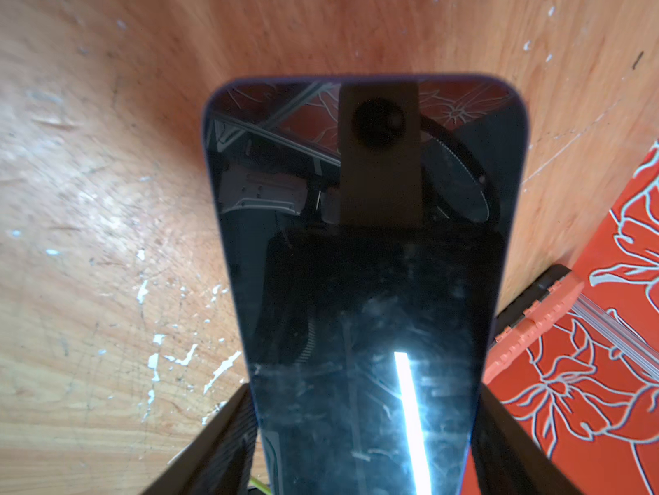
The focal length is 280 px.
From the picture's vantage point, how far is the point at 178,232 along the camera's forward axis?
11.5 centimetres

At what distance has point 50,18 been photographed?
70 mm

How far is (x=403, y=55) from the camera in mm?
110

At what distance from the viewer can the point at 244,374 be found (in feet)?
0.661

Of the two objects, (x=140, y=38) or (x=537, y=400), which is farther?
(x=537, y=400)

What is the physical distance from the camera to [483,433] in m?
0.078

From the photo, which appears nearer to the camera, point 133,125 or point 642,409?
point 133,125

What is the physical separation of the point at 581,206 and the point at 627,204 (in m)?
0.209

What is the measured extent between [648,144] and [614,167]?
75 mm

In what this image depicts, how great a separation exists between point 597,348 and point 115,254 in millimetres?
979

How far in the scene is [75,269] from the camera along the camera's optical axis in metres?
0.108

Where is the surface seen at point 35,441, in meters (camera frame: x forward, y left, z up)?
(0.149, 0.138, -0.086)

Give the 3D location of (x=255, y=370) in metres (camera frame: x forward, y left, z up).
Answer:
(0.083, 0.021, -0.033)

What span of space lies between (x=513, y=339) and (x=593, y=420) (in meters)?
0.369

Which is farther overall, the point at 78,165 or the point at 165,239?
the point at 165,239

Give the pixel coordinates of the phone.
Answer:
(365, 279)

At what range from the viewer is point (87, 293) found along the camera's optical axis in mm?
115

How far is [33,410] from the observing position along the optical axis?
13.7cm
